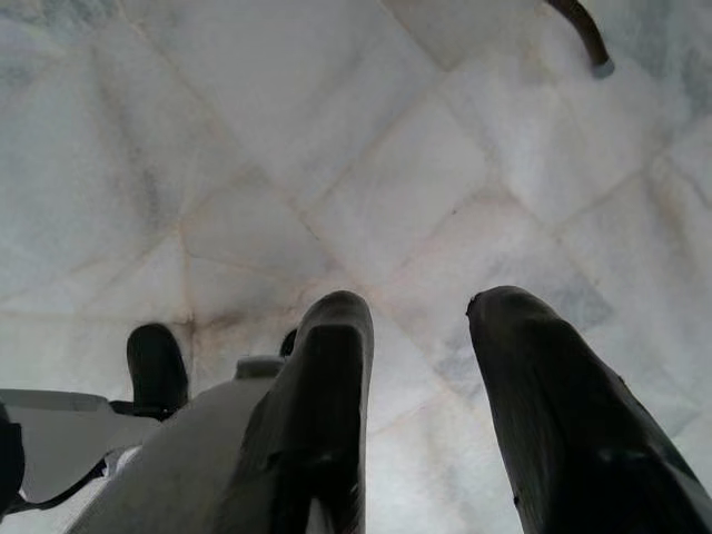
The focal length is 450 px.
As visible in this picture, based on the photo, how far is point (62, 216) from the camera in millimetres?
649

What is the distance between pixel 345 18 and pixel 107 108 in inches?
14.64

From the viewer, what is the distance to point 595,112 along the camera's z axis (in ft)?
2.167

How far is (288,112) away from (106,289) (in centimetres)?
36.7

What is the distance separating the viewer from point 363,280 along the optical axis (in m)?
0.647

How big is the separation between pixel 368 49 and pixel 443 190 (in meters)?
0.234

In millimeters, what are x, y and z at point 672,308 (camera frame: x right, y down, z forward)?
(464, 71, 655)

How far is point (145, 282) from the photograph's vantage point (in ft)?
2.116

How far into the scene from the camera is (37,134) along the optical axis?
65.3 cm

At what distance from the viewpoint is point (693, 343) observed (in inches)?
25.74

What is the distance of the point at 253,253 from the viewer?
64.6 cm

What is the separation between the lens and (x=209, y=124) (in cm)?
65.1

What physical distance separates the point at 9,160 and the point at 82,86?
0.153 meters

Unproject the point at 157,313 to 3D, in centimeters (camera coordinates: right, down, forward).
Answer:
(-28.6, 7.6, 64.3)

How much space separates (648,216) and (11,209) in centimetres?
93.3

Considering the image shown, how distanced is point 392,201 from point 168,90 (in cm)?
36.4

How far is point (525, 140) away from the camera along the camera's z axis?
65.8 cm

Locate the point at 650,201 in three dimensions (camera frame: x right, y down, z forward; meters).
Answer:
(0.435, -0.087, 0.660)
